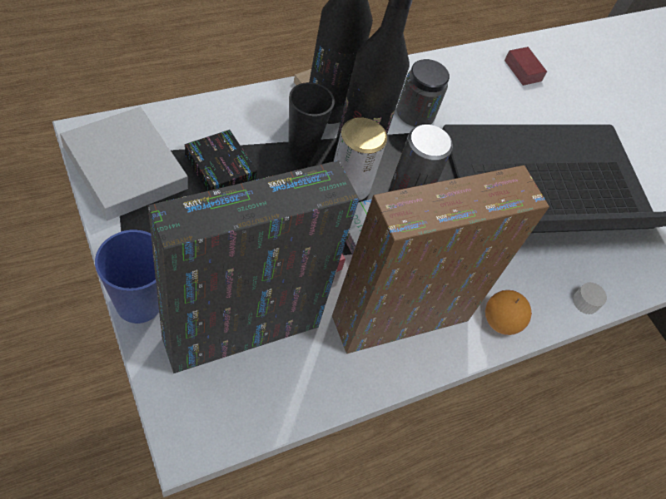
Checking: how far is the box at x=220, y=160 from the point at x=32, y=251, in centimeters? It comes to 94.9 cm.
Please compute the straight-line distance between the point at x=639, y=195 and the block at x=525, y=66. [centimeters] About 30.9 cm apart.
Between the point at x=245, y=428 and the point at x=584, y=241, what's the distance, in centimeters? Estimated: 60.6 cm.
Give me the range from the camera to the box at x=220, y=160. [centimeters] The camera is 104.1 cm from the box at x=220, y=160.
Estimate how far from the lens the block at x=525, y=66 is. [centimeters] The camera is 126.7 cm from the block at x=525, y=66.
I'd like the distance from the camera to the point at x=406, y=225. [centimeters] 71.4 cm, roughly.
